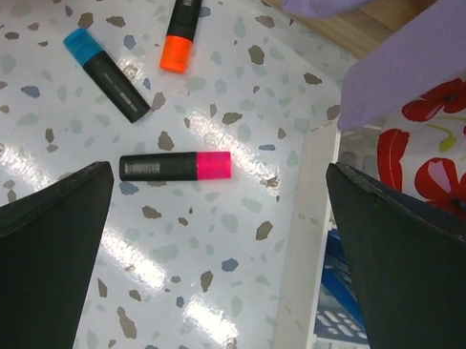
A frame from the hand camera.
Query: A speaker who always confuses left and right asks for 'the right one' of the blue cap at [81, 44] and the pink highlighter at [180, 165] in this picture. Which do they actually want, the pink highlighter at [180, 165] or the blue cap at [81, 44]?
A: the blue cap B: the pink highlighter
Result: A
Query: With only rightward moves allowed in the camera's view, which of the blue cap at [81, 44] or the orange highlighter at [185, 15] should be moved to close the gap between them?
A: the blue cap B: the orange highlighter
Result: A
